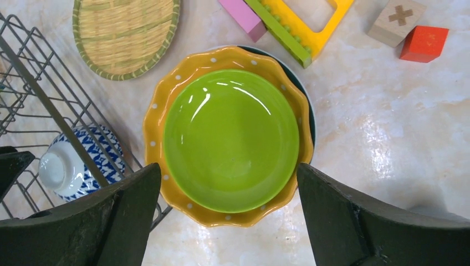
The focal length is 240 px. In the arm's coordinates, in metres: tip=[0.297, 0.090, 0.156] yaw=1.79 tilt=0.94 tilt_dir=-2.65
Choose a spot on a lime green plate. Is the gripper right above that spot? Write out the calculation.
Lime green plate: at (230, 135)
Spot straight below the gripper: (265, 157)
Offset right in the image ≈ -0.039 m
Offset up in the image ≈ 0.022 m
Image right, in the arm's axes = (cos(yaw), sin(yaw)) = (cos(1.79), sin(1.79)) = (-0.217, 0.976)
Image up, in the arm's axes = (-sin(yaw), cos(yaw)) = (-0.976, -0.217)
Move = offset right × image right + offset up × image up = -0.039 × (-0.217, 0.976) + 0.022 × (-0.976, -0.217) = (-0.013, -0.043) m
New position = tip + move = (0.297, 0.090) + (-0.013, -0.043) = (0.284, 0.047) m
Distance to move = √((-0.013)² + (-0.043)²) = 0.045 m
Lined up (within 0.02 m)? 0.045 ≥ 0.02, so no
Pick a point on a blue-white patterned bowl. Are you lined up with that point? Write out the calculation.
Blue-white patterned bowl: at (66, 177)
Spot straight below the gripper: (265, 157)
Offset right in the image ≈ -0.233 m
Offset up in the image ≈ -0.029 m
Image right, in the arm's axes = (cos(yaw), sin(yaw)) = (cos(1.79), sin(1.79)) = (-0.217, 0.976)
Image up, in the arm's axes = (-sin(yaw), cos(yaw)) = (-0.976, -0.217)
Move = offset right × image right + offset up × image up = -0.233 × (-0.217, 0.976) + (-0.029) × (-0.976, -0.217) = (0.079, -0.221) m
New position = tip + move = (0.297, 0.090) + (0.079, -0.221) = (0.376, -0.131) m
Distance to move = √(0.079² + (-0.221)²) = 0.235 m
Lined up (within 0.02 m)? 0.235 ≥ 0.02, so no
